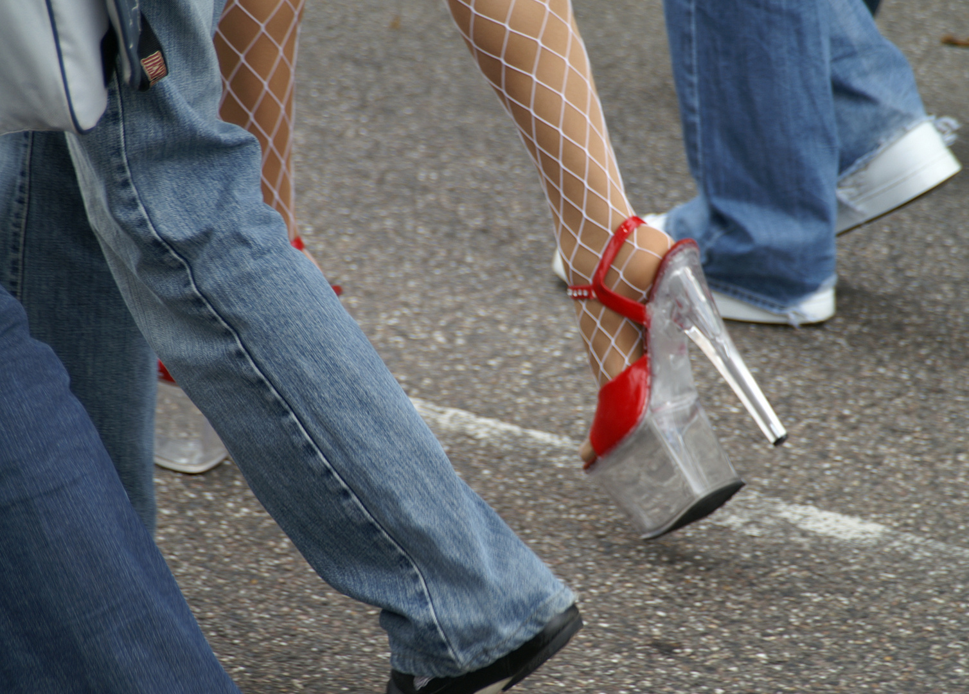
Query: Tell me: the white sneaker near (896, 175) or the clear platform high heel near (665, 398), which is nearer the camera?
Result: The clear platform high heel is the nearer one.
